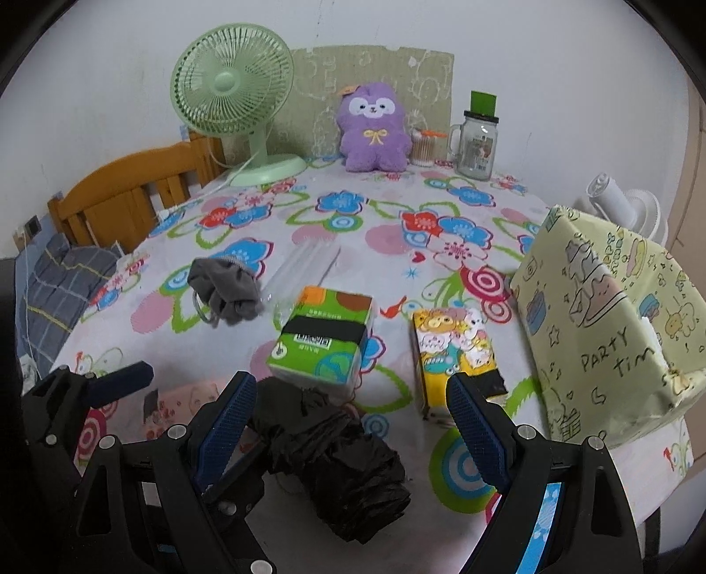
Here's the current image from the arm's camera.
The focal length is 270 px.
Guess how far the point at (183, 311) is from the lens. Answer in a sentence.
From the viewpoint of this photo, the point at (183, 311) is 221 mm away.
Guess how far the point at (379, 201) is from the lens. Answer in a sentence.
From the viewpoint of this photo, the point at (379, 201) is 373 mm away.
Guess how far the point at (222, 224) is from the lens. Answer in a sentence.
From the viewpoint of this photo, the point at (222, 224) is 347 mm away.
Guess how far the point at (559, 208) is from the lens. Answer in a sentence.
From the viewpoint of this photo, the point at (559, 208) is 142 mm away.
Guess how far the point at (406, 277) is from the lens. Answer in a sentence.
From the viewpoint of this photo, the point at (406, 277) is 245 mm away.
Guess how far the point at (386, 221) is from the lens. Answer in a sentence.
From the viewpoint of this photo, the point at (386, 221) is 325 mm away.
